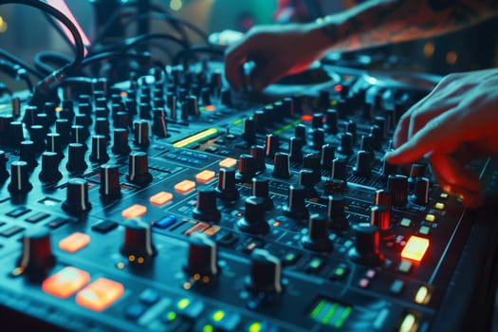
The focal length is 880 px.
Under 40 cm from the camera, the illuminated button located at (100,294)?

Yes.

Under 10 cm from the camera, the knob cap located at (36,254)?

No.

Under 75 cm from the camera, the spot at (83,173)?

Yes.

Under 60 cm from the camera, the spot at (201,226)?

Yes.

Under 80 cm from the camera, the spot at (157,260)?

Yes.

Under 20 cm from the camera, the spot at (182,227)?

No.

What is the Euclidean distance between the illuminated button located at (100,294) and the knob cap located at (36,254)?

It's about 3 cm.

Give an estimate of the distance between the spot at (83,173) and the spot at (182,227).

Around 8 cm, point to point.

